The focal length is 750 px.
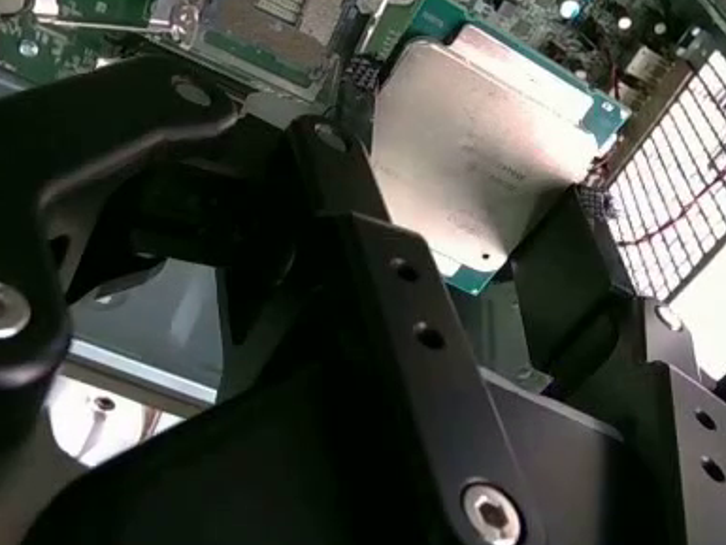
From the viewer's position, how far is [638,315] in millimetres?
124

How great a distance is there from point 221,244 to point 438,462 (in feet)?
0.187

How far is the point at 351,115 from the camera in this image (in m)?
0.133

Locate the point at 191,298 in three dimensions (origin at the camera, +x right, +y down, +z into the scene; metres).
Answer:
(-0.070, 0.011, 0.311)

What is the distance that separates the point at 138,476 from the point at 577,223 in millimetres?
107

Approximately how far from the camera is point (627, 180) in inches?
12.34

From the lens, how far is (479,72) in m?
0.136

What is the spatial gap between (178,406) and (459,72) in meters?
0.179

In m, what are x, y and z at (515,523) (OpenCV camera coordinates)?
(0.014, 0.023, 0.067)

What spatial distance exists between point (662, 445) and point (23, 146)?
8.3cm

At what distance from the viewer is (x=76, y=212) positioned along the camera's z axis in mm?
88

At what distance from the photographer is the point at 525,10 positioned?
0.319m

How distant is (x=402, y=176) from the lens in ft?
0.494

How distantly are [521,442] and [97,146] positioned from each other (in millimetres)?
61

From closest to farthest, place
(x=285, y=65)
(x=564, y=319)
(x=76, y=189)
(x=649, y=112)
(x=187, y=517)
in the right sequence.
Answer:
(x=187, y=517) → (x=76, y=189) → (x=564, y=319) → (x=649, y=112) → (x=285, y=65)

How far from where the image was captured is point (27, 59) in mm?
359

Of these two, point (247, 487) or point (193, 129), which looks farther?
point (193, 129)

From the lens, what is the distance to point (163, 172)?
10.2cm

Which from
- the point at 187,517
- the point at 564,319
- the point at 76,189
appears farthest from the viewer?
the point at 564,319

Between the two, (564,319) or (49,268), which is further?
(564,319)

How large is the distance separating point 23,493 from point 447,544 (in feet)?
0.119

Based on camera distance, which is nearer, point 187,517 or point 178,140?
point 187,517

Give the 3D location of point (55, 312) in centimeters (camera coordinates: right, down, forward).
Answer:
(-2.7, 0.4, 6.8)
